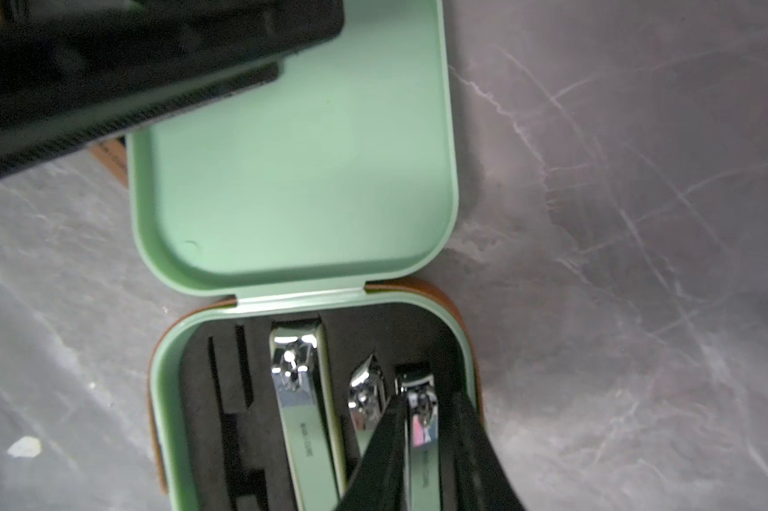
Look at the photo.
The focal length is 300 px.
[request] Is the separation between the small mint clipper at (297, 341) and the tool tip below 0.02 m?
[reply] No
